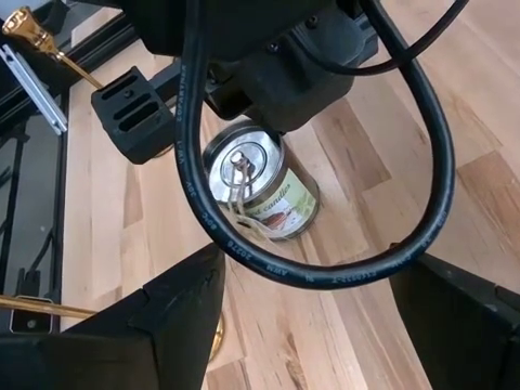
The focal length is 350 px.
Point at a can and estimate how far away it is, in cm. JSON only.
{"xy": [257, 172], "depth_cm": 26.2}
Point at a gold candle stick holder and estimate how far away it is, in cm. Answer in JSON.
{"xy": [21, 26], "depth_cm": 30.5}
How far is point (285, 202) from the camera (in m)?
0.277
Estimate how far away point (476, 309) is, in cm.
6.7
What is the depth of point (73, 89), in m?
0.624
